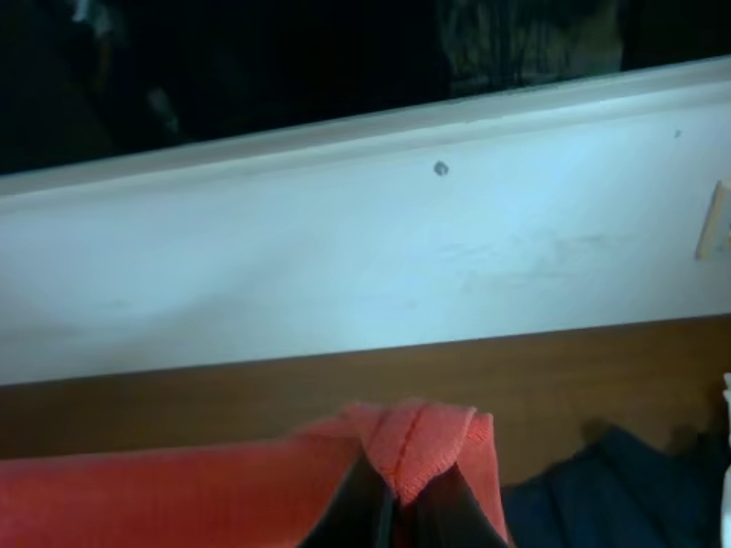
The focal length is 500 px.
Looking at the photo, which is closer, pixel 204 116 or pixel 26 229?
pixel 204 116

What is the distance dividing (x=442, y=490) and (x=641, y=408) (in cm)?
73.2

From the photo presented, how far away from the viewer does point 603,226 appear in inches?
25.61

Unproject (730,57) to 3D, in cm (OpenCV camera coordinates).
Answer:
(41.0, -24.5, 52.2)

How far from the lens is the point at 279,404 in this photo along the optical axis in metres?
0.82

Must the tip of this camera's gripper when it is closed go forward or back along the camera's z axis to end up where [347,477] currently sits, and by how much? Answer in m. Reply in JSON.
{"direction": "back", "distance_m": 0.023}

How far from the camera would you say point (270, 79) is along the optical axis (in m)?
0.59

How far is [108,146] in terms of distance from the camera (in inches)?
26.50

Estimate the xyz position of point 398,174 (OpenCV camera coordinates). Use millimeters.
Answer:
(42, -125, 619)

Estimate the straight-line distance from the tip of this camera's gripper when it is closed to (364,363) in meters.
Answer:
0.75

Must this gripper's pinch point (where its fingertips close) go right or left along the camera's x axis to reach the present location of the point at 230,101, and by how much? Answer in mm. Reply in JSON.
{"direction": "left", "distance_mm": 170}

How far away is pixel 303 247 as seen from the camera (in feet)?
2.33

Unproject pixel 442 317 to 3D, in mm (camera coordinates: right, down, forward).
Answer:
(125, 70, 793)

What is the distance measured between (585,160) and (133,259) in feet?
2.10

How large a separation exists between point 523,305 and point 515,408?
16.0cm

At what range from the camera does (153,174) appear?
0.65 m

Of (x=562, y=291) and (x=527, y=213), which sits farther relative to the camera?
(x=562, y=291)

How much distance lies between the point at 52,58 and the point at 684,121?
2.423ft

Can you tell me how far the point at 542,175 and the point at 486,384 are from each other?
333 mm

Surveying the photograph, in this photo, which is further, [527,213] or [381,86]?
[527,213]

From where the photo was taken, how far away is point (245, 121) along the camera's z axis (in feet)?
2.07

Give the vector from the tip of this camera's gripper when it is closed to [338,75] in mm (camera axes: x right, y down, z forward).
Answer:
(-37, -268, 486)

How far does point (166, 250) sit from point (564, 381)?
2.029 ft

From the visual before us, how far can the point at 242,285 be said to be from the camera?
77.0cm

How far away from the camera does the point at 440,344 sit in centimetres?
83.1
